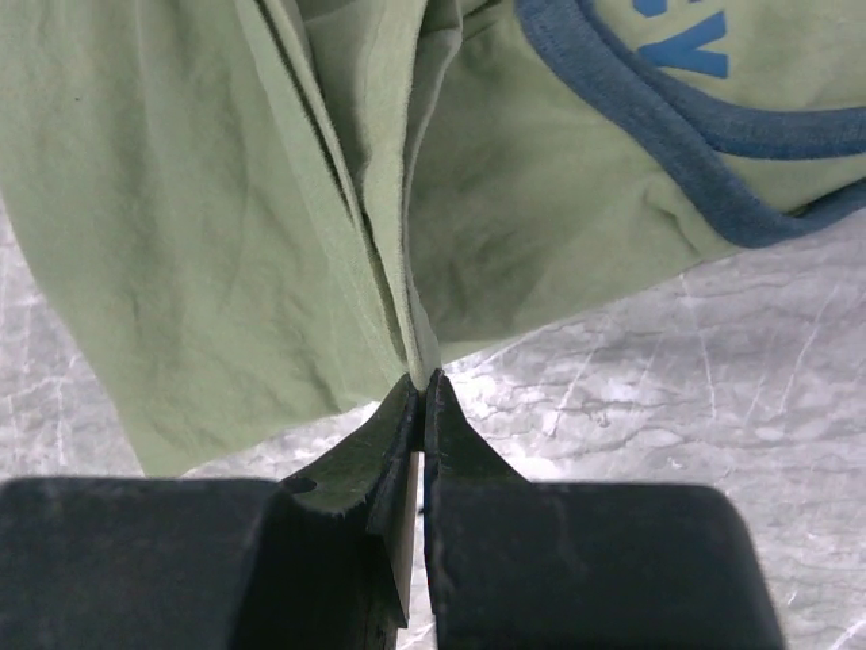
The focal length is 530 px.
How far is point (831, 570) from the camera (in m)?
0.21
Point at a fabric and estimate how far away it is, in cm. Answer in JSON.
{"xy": [280, 206], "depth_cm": 21.3}
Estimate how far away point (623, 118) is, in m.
0.17
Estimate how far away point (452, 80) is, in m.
0.19
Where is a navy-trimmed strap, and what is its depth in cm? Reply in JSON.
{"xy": [566, 39], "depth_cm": 16.4}
